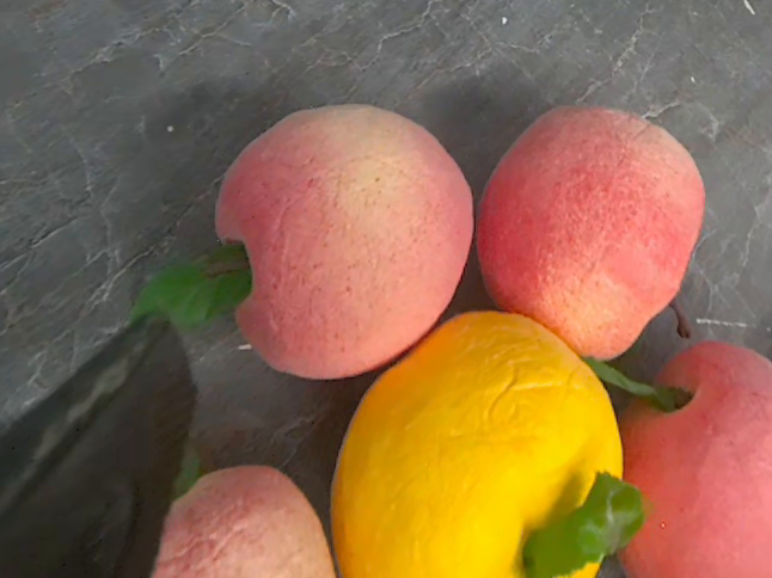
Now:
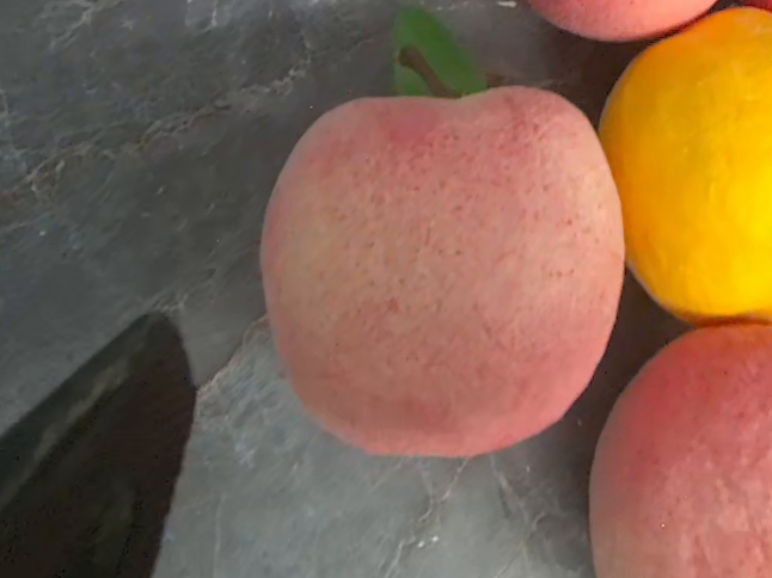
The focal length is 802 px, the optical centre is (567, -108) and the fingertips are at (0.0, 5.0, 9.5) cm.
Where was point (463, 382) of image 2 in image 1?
out of view
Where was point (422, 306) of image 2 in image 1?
out of view
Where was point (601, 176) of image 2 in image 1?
[297, 567]
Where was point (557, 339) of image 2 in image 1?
out of view
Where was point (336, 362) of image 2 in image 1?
out of view
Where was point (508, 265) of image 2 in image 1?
out of view
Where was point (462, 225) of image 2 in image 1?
out of view
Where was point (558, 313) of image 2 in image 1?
out of view
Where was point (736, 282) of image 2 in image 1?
out of view
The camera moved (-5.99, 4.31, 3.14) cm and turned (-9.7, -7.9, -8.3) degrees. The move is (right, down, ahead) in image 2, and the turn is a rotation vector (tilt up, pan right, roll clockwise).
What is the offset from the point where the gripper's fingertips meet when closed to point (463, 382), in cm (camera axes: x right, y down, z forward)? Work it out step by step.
Match in image 1: out of view, so can't triangulate
Depth by eye ~ 15.3 cm
Right of the camera ~ -2.0 cm
Down from the camera ~ 8.8 cm
From the fingertips = (right, down, depth) - fingertips = (-2.0, 8.8, 15.3) - (0.0, 5.0, 9.5) = (-2.0, 3.8, 5.8) cm
Would the fingertips close on that exact spot? no
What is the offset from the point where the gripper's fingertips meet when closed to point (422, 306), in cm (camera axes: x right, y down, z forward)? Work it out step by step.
Match in image 1: out of view, so can't triangulate
Depth by eye ~ 15.1 cm
Right of the camera ~ -2.7 cm
Down from the camera ~ 7.3 cm
From the fingertips = (right, down, depth) - fingertips = (-2.7, 7.3, 15.1) - (0.0, 5.0, 9.5) = (-2.7, 2.3, 5.6) cm
Would the fingertips close on that exact spot? no
